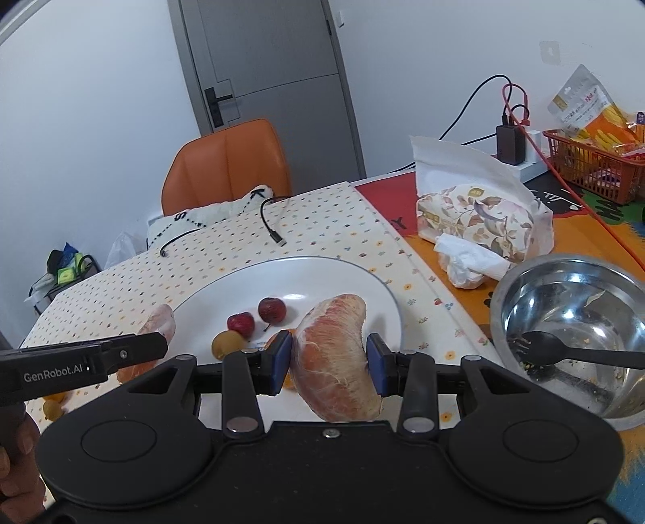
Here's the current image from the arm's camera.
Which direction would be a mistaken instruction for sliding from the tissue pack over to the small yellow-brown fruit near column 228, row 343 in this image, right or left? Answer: Right
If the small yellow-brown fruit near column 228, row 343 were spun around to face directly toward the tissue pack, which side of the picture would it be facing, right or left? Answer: Right
